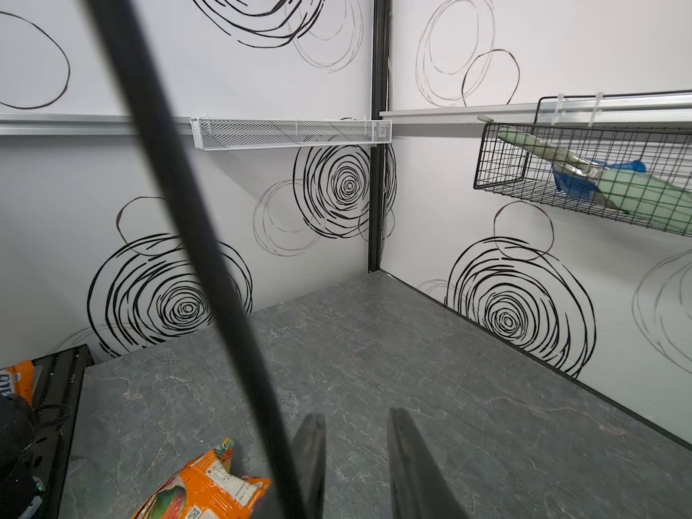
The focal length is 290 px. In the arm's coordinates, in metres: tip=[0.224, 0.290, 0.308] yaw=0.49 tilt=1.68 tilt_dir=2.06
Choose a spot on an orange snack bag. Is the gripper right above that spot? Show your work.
Orange snack bag: at (201, 489)
Where the gripper would land: below the picture
Offset right in the picture ≈ -0.158 m
Offset up in the picture ≈ 0.137 m
Picture right, in the arm's axes = (cos(yaw), sin(yaw)) = (cos(0.49), sin(0.49)) = (0.882, 0.471)
Picture up, in the arm's axes = (-sin(yaw), cos(yaw)) = (-0.471, 0.882)
Move = offset right * picture right + offset up * picture up = -0.158 * (0.882, 0.471) + 0.137 * (-0.471, 0.882) = (-0.204, 0.046) m
New position = tip + move = (0.224, 0.290) + (-0.204, 0.046) = (0.020, 0.336) m
Length of the move = sqrt((-0.204)^2 + 0.046^2) = 0.209 m
Lined up (within 0.02 m)? 0.209 >= 0.02, so no
